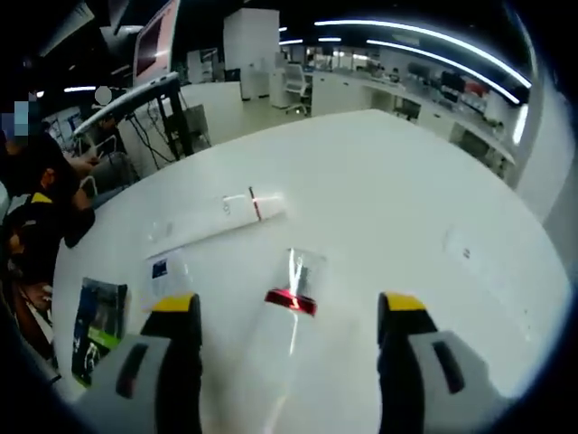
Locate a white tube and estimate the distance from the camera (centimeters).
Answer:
[240,211], 22.1 centimeters

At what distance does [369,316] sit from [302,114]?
3.358 meters

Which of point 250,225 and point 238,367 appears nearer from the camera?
point 238,367

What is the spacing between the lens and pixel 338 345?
125 millimetres

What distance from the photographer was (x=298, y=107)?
3009 mm

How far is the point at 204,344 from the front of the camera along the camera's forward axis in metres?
0.122

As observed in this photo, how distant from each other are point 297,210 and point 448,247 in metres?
0.217

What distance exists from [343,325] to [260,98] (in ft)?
15.419

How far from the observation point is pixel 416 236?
201mm

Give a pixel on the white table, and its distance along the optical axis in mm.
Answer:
(406, 198), 252 mm

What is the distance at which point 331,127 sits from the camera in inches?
17.53

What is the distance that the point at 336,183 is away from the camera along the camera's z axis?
274 millimetres

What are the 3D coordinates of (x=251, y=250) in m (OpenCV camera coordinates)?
(-0.038, 0.037, 0.192)

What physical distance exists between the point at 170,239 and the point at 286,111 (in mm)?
3476

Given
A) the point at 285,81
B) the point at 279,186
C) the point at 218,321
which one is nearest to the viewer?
the point at 218,321

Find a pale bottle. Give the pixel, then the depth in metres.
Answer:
(287, 307), 0.114 metres

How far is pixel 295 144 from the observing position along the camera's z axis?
367 mm

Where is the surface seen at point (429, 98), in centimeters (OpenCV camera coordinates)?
(329.6, -273.5, 284.7)

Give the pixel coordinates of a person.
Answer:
(32,198)

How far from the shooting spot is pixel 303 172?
29.3 centimetres

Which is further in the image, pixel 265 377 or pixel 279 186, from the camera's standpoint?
pixel 279 186
